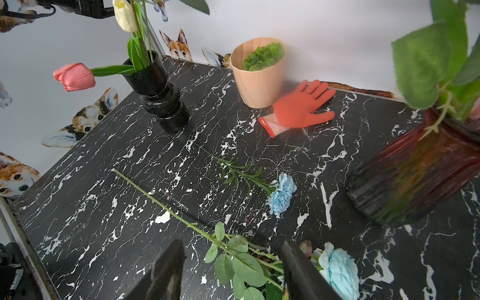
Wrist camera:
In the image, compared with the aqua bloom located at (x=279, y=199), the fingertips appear lower.
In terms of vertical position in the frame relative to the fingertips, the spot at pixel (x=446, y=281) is further down.
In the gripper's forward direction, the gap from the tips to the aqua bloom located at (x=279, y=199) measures 164 millimetres.
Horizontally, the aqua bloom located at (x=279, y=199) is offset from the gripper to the right.
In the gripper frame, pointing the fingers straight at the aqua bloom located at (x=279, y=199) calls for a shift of 77 millimetres to the right and 110 millimetres down.
